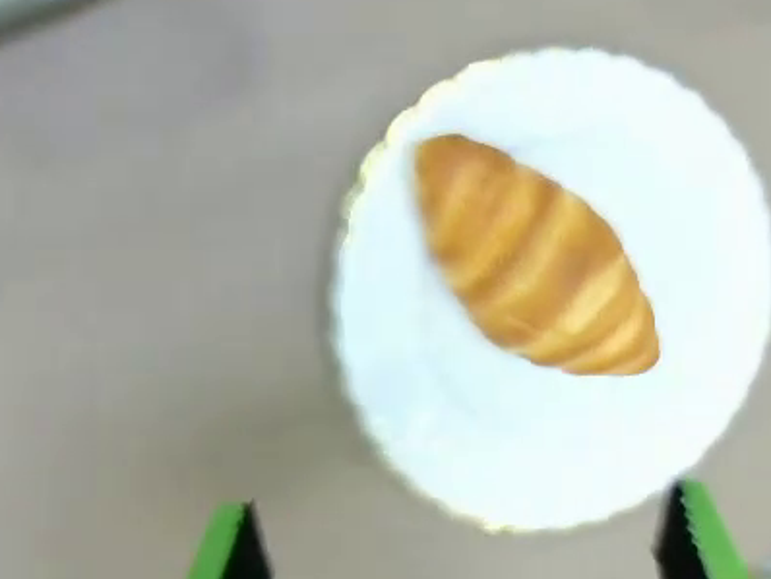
**Question:** From which side should air be blown at the plate located at (516,446) to move it toward the photo's middle, right or left?
**Answer:** right

**Question:** Sorting the image centre and the plate located at (516,446) by x descending, which comes first, the centre or the object?
**Answer:** the object

**Question:** A vertical line starts at the photo's centre and slides sideways. To cross the croissant before reaching a side edge, which way should it slide, right or left?
**Answer:** right

**Question:** When carrying the plate located at (516,446) past obstacles, does the arm need less clearance than with the croissant?
**Answer:** no

